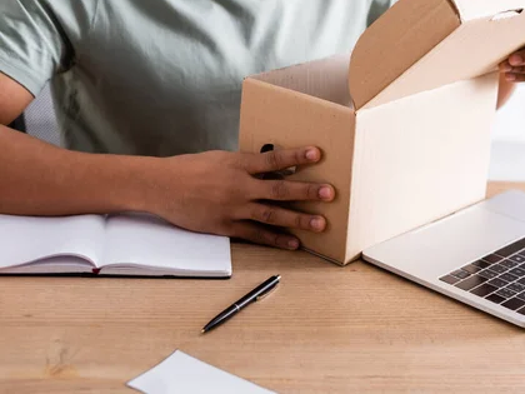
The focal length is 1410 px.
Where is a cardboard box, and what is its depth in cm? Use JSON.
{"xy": [413, 96], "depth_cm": 152.6}
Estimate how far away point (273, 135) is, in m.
1.54
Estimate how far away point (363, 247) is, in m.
1.55
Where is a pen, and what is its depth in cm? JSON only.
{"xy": [244, 302], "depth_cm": 141.8}
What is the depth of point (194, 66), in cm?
180.4
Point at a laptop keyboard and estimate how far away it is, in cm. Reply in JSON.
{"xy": [523, 267], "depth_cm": 153.7}
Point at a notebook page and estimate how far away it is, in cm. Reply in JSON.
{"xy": [163, 247], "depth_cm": 151.3}
